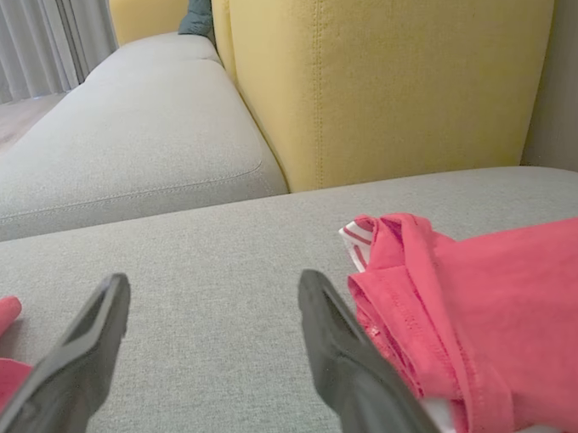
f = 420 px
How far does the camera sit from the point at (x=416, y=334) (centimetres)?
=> 21.5
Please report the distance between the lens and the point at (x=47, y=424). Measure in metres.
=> 0.061
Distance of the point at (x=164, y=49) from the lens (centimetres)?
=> 189.8
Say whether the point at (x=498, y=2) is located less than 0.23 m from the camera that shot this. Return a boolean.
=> false
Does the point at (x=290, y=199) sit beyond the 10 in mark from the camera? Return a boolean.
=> true
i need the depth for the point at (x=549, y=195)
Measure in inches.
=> 17.5
